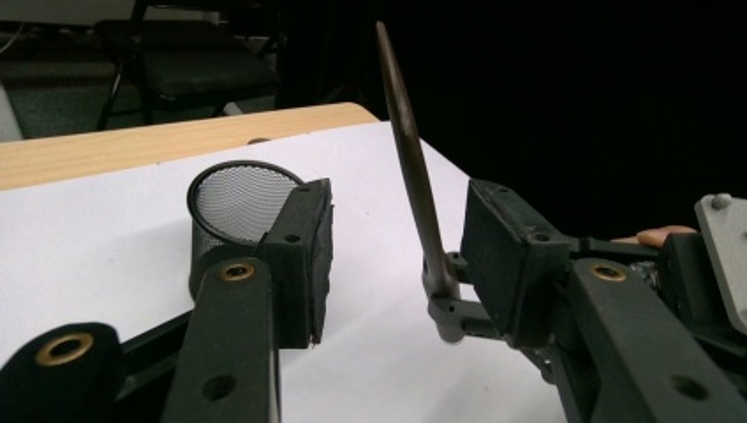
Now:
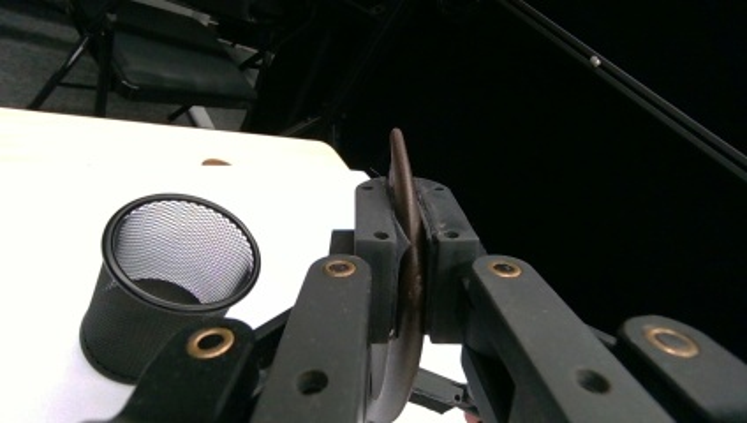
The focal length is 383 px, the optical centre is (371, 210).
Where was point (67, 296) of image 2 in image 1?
[173, 266]
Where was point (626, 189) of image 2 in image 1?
[680, 74]
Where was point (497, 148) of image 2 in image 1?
[529, 69]
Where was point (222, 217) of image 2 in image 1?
[277, 173]
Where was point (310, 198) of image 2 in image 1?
[351, 153]
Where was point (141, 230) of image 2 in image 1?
[215, 196]
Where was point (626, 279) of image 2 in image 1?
[696, 170]
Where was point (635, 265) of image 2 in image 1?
[704, 153]
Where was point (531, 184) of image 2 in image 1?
[572, 96]
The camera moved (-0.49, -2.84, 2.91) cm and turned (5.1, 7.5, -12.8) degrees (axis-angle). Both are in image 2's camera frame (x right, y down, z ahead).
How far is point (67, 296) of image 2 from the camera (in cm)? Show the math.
Match in image 1: (173, 266)
Lens distortion: small
Corrected for the turn = (173, 266) rotated by (-5.1, -7.5, 12.8) degrees = (89, 251)
Parallax in y = 251 - 296 = -45 px
Pixels from centre = 251 - 210 = 41 px
Depth = (focal length * move down - pixels from centre * move ahead) / parallax = (383 * (-2.84) - 41 * 2.91) / (-45) = (-1087.72 - 119.31) / (-45) = -1207.03 / (-45) = 26.8 cm
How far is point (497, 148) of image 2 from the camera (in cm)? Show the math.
Match in image 1: (529, 69)
Lens distortion: small
Corrected for the turn = (529, 69) rotated by (-5.1, -7.5, 12.8) degrees = (492, 142)
Parallax in y = 142 - 148 = -6 px, too small to triangulate
Estimated depth ~ 120.0 cm
